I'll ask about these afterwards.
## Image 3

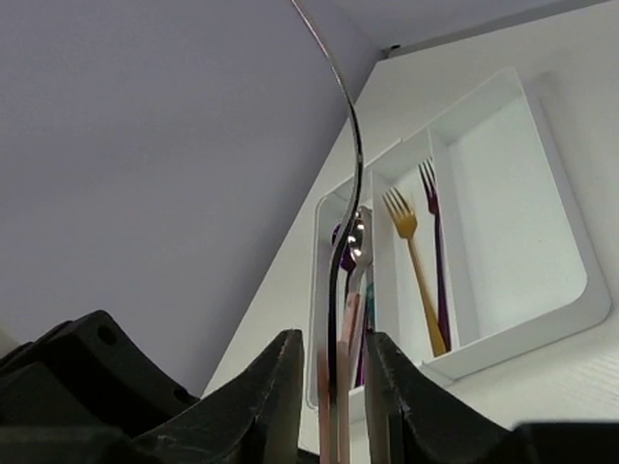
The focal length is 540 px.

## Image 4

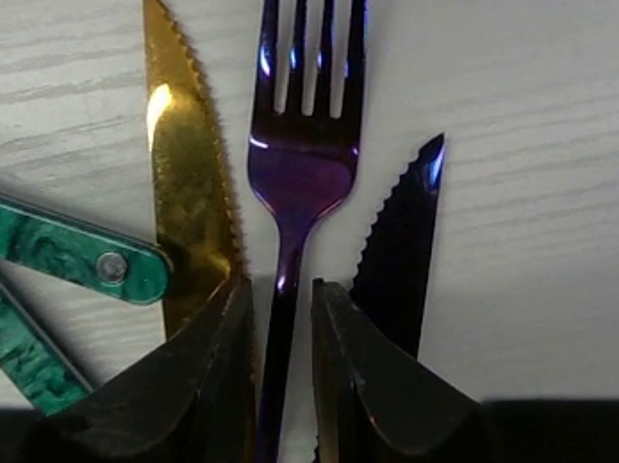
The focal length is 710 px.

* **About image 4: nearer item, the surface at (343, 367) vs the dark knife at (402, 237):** the surface at (343, 367)
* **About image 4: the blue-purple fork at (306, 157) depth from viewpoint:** 14.5 cm
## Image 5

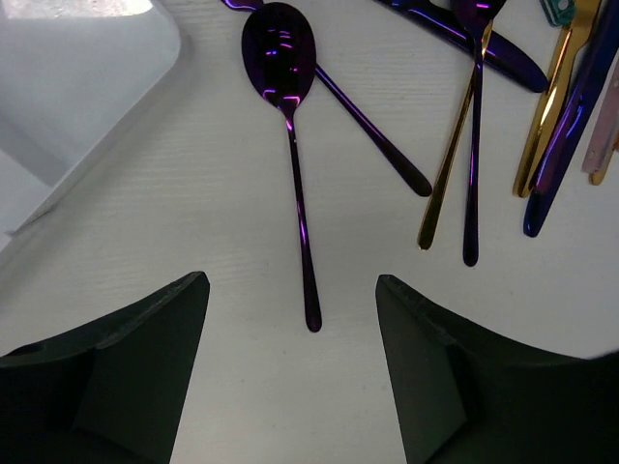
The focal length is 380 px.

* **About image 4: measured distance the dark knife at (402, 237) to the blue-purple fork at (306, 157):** 2.6 cm
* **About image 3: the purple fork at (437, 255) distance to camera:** 49.2 cm
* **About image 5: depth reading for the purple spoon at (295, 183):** 23.7 cm
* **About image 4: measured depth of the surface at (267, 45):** 14.3 cm
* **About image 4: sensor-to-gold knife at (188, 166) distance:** 14.9 cm
